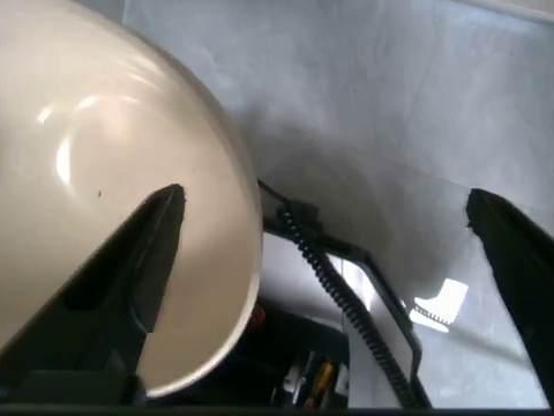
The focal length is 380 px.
Is the distance from the camera to the spot at x=291, y=301 smaller than the distance from the camera to the spot at x=386, y=153? Yes or no? -> yes
Can you tell how far the spot at x=383, y=321 is from the camera? -> about 47 cm
Distance of the spot at x=511, y=38 from the lens? -> about 58 cm
